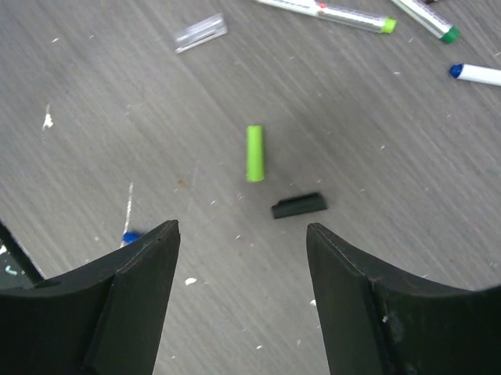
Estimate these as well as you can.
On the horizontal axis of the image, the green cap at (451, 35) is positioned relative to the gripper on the right.
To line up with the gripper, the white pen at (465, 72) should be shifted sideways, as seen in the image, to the left.
